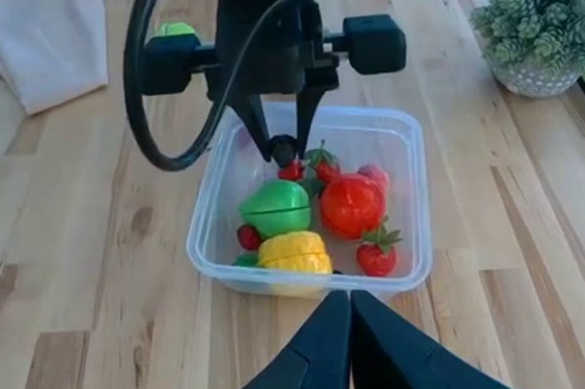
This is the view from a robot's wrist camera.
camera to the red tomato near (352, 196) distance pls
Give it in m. 0.362 meters.
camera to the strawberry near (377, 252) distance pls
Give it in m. 0.358 meters.
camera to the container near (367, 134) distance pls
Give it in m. 0.396 meters.
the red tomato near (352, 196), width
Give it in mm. Looks like 53 millimeters.
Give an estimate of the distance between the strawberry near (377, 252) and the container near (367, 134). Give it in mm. Estimated: 110 millimeters.
